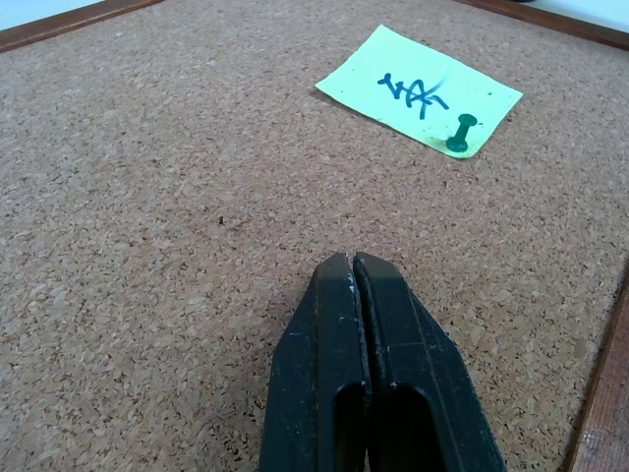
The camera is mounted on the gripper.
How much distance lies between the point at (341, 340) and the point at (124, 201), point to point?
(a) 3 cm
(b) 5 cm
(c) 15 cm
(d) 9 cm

d

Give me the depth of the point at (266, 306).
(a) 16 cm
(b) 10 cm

b

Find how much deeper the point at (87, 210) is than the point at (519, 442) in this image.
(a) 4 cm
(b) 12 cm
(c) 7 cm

a

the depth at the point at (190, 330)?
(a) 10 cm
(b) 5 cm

a

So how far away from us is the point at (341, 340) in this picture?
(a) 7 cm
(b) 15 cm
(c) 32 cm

a

